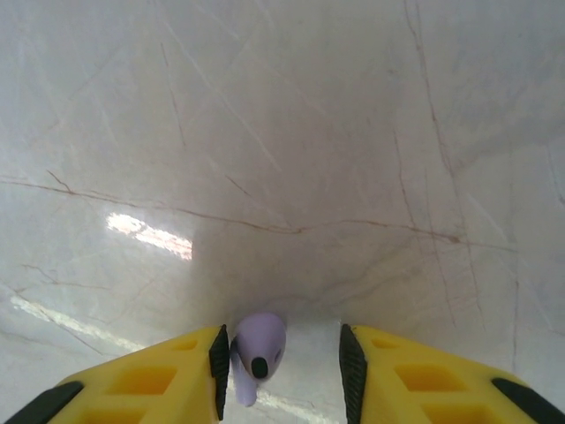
**For the fingertips to meet the purple earbud, what sideways, vertical and forward/back shift is required?**
Left 0.6 cm, up 0.6 cm, back 0.5 cm.

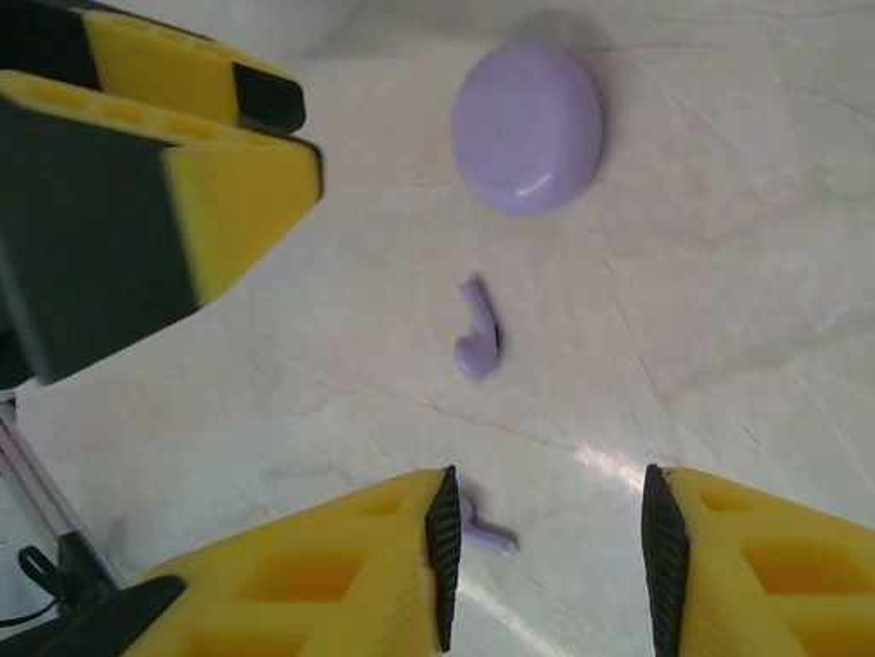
**For the fingertips to meet the small round purple disc, what sideways, vertical and forward/back shift is required?**
Left 0.6 cm, up 2.4 cm, forward 11.1 cm.

